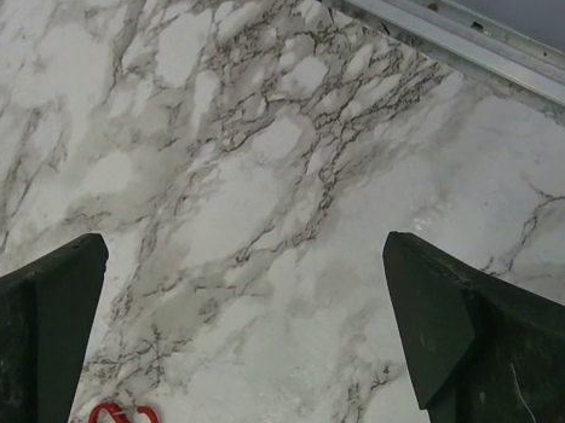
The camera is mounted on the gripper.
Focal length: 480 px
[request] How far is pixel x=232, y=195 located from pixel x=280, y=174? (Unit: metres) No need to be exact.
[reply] 0.03 metres
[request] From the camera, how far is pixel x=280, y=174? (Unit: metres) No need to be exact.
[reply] 0.29 metres
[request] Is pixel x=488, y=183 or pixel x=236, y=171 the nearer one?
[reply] Pixel x=488, y=183
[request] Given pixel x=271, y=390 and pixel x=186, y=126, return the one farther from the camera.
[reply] Pixel x=186, y=126
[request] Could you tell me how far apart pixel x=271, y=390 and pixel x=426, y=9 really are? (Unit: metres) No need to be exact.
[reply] 0.23 metres
